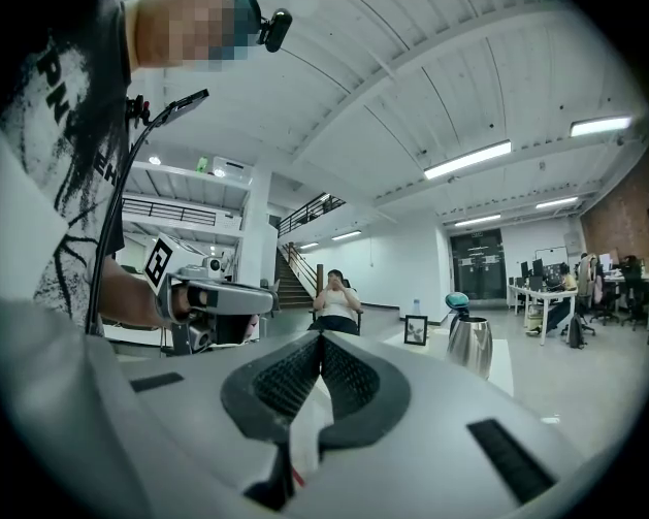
Order the spot at pixel 462,300 and the spot at pixel 289,126 by distance to the camera: which is closest?
Answer: the spot at pixel 462,300
I need to know which of the spot at pixel 349,221 and the spot at pixel 233,123 is farther from the camera.
Answer: the spot at pixel 349,221
Estimate the camera's range to the spot at pixel 388,217. No need to be exact.
Answer: 3.7 meters
Let me know the depth of the spot at pixel 347,119. No need to be exact.
Answer: 1.4 meters
distance from camera to the spot at pixel 260,142? No need to be exact.
Answer: 1.7 meters
